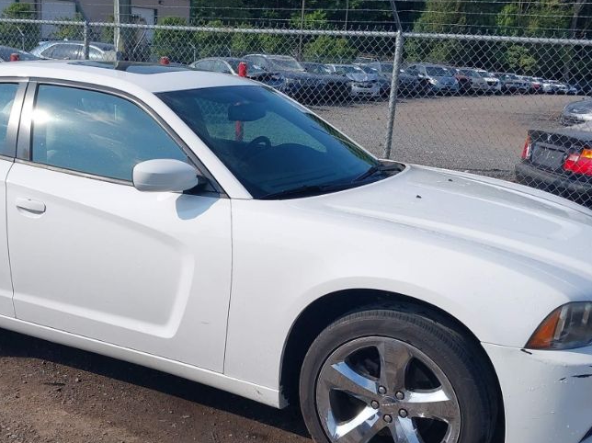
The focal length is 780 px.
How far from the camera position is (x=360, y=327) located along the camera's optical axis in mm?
3115

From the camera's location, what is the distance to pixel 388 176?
417cm

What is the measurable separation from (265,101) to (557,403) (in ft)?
7.23

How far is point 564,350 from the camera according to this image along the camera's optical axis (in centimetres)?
291

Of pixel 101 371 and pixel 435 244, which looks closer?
pixel 435 244

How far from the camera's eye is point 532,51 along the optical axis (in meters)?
31.6

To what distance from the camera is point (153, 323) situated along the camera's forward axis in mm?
3529

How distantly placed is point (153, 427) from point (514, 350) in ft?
5.59

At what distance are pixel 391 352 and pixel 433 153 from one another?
9608 millimetres

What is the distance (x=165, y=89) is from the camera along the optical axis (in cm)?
385

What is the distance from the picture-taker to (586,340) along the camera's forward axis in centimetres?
298

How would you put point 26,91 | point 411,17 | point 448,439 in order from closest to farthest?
point 448,439
point 26,91
point 411,17

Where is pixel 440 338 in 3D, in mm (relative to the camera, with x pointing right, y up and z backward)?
(541, -441, -2991)

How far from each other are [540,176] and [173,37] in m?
13.9

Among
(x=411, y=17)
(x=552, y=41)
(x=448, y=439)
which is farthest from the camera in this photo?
(x=411, y=17)

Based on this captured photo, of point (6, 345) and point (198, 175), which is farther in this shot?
point (6, 345)

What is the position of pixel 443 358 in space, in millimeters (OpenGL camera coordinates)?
(550, -515, -2978)

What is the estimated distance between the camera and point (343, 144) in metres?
4.41

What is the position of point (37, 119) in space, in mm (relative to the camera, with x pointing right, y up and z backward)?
(-1310, 516, -3890)

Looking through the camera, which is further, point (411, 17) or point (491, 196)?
point (411, 17)

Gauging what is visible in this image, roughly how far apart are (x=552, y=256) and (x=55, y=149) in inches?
92.2

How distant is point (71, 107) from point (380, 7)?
229 feet

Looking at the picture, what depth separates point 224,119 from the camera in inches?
153
